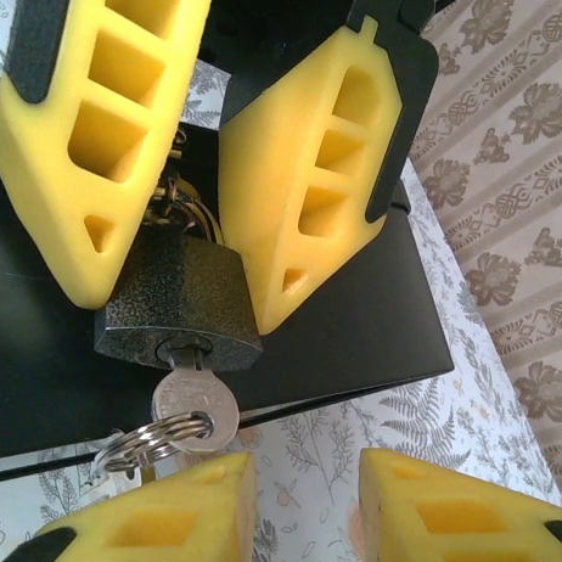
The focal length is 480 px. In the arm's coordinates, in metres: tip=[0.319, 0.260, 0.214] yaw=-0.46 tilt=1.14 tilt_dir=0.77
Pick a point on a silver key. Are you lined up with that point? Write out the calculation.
Silver key: pixel (190, 389)
Spot straight below the gripper: (243, 494)
Offset right in the picture: about -0.027 m
Offset up in the picture: about 0.011 m
Picture right, in the arm's axes = (cos(yaw), sin(yaw)) = (cos(-0.46), sin(-0.46)) = (0.896, -0.444)
Picture up, in the arm's axes = (-sin(yaw), cos(yaw)) = (0.444, 0.896)
Move = offset right * picture right + offset up * picture up = -0.027 * (0.896, -0.444) + 0.011 * (0.444, 0.896) = (-0.019, 0.022) m
New position = tip + move = (0.319, 0.260) + (-0.019, 0.022) = (0.300, 0.282) m
Length of the move = sqrt((-0.019)^2 + 0.022^2) = 0.029 m
Lined up (within 0.02 m)? 0.029 >= 0.02, so no
